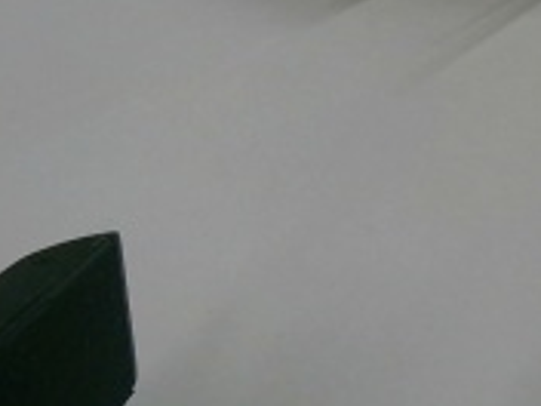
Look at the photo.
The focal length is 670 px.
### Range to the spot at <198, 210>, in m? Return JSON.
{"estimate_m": 0.234}

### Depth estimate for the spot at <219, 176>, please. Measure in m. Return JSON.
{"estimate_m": 0.247}

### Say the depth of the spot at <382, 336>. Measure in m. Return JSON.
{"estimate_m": 0.192}

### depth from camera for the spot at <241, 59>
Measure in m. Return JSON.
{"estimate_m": 0.304}

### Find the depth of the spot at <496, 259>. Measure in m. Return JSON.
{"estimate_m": 0.210}

